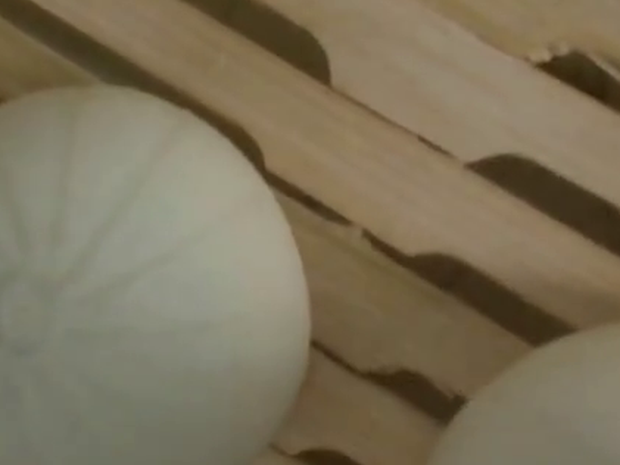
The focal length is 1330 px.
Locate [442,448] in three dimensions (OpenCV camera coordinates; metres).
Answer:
(0.015, 0.024, 0.148)

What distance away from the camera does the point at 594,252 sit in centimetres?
16.3

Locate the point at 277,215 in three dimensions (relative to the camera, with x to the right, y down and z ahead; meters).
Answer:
(-0.004, -0.002, 0.155)

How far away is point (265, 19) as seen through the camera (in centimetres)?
17.1

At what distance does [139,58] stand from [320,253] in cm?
3.5

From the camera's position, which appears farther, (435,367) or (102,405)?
(435,367)

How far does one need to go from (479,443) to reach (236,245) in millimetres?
33

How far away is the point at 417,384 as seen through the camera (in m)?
0.167

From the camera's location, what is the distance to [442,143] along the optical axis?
0.167 meters

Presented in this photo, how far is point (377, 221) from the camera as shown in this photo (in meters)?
0.168

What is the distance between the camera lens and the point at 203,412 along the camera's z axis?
0.142 meters

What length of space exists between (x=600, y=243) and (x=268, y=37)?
0.048m

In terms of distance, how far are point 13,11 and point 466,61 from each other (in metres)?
0.060

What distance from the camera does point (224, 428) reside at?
0.143 m

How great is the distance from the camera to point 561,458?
0.135 m

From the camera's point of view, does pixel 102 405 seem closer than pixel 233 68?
Yes

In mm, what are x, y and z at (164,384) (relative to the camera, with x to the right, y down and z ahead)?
(-15, 16, 140)

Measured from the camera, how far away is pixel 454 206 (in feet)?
0.545
